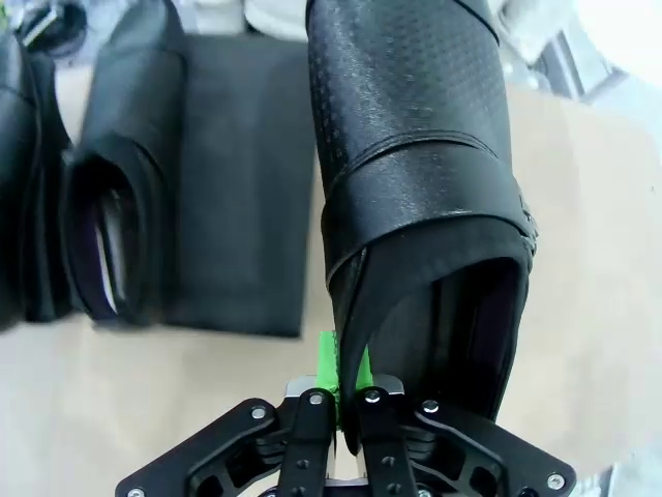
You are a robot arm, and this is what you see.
### Is the shoe @ (414,156) set back farther from the camera than the spot at pixel (298,74)?
no

### Determine whether the spot at pixel (519,48) is located at a distance greater than 88 centimeters from the camera.
no

### What's the length of the vector from the spot at pixel (170,61) to the shoe @ (414,156)?
23.3 centimeters

### So how far away from us is the spot at pixel (170,61) in this picture?
23.9 centimeters

### Out of the spot at pixel (410,95) and the spot at pixel (633,349), which one is the farther away?
the spot at pixel (633,349)

### Tell me how far into the scene the spot at pixel (186,193) sits, measured from the camera.
28.8 centimeters

### how far away is the spot at pixel (557,177) from the spot at pixel (519,48)
22.1 centimeters

